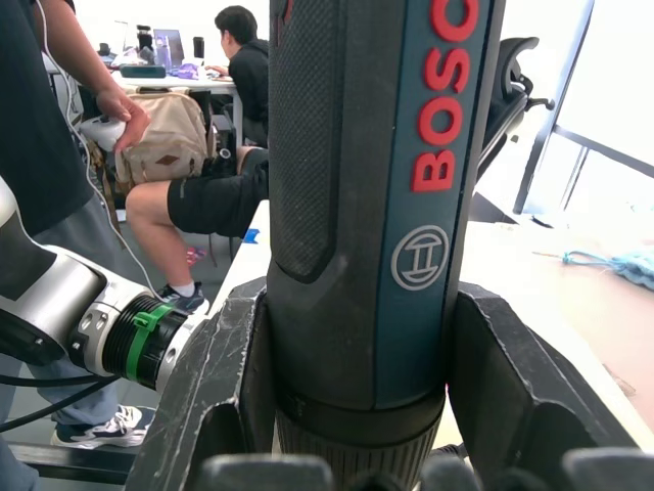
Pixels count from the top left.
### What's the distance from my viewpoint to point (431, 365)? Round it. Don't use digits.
three inches

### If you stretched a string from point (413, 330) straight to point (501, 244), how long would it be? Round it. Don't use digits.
twenty-four inches

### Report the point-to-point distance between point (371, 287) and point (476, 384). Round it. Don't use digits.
one inch

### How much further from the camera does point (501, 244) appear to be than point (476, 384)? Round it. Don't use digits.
twenty-two inches

